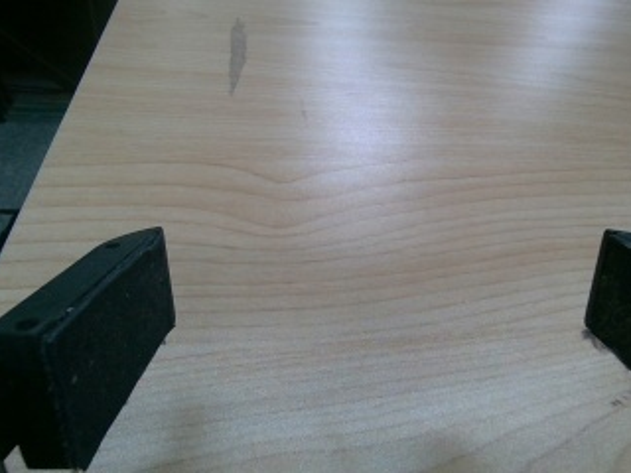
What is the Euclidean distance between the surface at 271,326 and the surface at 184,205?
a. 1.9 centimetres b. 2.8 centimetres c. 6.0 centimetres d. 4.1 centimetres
c. 6.0 centimetres
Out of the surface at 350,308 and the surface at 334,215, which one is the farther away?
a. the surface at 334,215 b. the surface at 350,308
a. the surface at 334,215
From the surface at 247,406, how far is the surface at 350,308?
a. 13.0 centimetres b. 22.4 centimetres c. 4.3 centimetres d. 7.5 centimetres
c. 4.3 centimetres
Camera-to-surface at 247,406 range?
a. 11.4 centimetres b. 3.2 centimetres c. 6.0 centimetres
a. 11.4 centimetres
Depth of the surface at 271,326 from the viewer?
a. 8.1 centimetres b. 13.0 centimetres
b. 13.0 centimetres
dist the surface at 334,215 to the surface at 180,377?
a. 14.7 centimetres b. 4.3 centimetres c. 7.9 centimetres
c. 7.9 centimetres
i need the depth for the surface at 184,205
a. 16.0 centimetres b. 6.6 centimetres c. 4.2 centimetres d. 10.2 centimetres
a. 16.0 centimetres
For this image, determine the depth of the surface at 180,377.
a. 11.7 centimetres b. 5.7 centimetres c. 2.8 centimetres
a. 11.7 centimetres
